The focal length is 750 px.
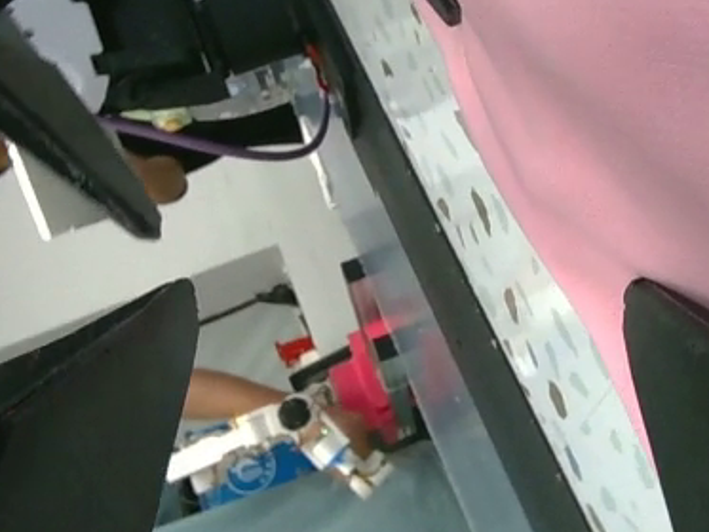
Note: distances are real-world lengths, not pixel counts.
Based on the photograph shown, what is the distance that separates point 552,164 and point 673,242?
3.5 cm

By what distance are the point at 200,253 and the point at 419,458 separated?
66.07 inches

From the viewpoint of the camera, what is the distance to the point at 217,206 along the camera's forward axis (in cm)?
267.4

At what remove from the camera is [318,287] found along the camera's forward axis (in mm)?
2645

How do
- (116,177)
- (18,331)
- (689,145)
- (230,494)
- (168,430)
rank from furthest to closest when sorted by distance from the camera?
(18,331)
(230,494)
(116,177)
(168,430)
(689,145)

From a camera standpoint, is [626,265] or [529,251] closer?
[626,265]

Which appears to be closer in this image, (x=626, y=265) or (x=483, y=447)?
(x=626, y=265)

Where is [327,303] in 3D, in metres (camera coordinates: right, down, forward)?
(-0.088, 0.125, 2.638)

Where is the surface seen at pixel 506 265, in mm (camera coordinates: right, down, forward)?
(57, 0, 279)

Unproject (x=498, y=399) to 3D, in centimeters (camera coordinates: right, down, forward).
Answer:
(7.5, 6.8, 38.6)

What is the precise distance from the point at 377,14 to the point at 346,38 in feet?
0.34

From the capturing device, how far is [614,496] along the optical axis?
25.8cm

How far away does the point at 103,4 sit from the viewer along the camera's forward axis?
44.5 cm

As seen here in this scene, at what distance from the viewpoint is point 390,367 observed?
0.90 metres

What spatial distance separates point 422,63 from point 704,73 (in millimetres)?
193

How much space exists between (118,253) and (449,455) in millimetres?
2133

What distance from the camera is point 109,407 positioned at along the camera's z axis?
0.11 m

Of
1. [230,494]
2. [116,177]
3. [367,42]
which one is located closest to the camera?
[116,177]

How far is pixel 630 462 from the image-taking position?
22.7 cm

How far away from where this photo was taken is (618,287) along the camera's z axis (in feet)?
0.50

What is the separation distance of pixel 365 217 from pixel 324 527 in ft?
1.90

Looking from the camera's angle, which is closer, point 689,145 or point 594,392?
point 689,145

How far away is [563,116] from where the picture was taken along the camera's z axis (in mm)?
142
